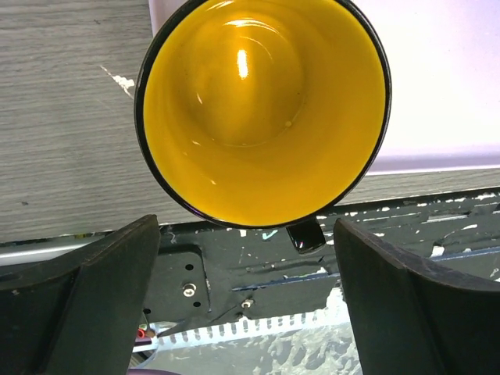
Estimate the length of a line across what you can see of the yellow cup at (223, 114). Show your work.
Actual size ≈ 9.2 cm
Endpoints: (134, 114), (389, 114)
Size in the image = 389 - 134 = 255 px
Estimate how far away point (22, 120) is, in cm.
17.4
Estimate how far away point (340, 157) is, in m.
0.139
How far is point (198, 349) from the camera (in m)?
0.285
